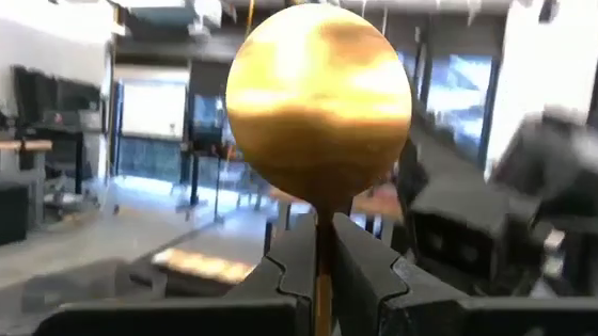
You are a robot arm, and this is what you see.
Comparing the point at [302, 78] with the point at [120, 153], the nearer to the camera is the point at [302, 78].
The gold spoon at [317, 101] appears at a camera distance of 8.3 cm.
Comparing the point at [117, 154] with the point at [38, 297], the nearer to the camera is the point at [38, 297].
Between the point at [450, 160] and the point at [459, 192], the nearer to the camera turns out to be the point at [459, 192].
